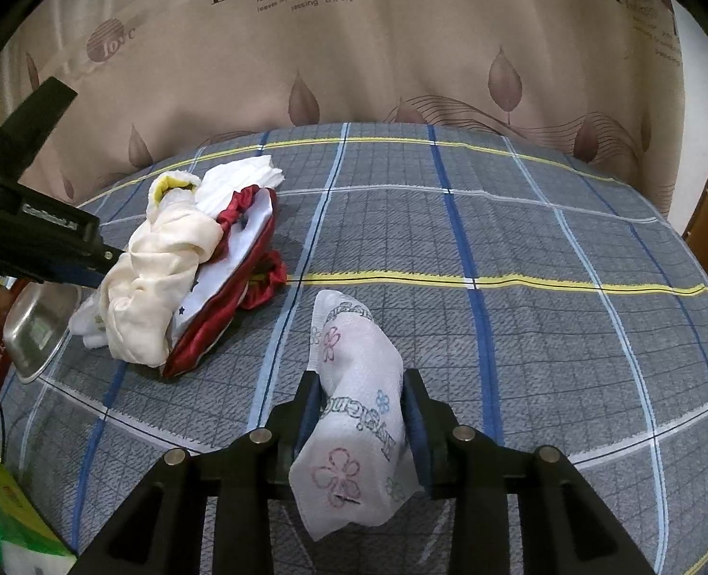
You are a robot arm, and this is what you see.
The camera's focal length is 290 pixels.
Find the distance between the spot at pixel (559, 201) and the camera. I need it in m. About 0.230 metres from the camera.
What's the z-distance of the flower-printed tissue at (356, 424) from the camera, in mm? 76 millimetres or so.
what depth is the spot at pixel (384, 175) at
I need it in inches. I'd say 10.2 inches.
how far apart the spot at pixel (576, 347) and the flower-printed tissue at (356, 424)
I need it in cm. approx 13.3 centimetres
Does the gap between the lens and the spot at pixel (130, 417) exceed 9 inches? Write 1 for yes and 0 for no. 0
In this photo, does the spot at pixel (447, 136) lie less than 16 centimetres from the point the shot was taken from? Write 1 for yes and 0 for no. 0
